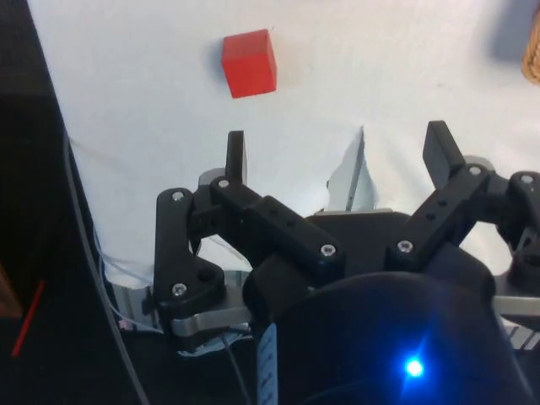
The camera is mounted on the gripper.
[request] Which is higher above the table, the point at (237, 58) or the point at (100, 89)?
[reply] The point at (237, 58).
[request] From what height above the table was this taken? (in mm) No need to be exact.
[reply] 533mm.
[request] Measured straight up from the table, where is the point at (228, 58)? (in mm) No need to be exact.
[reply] 53mm.
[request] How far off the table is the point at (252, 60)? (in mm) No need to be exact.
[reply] 57mm.
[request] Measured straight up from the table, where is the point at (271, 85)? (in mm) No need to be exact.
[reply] 54mm.
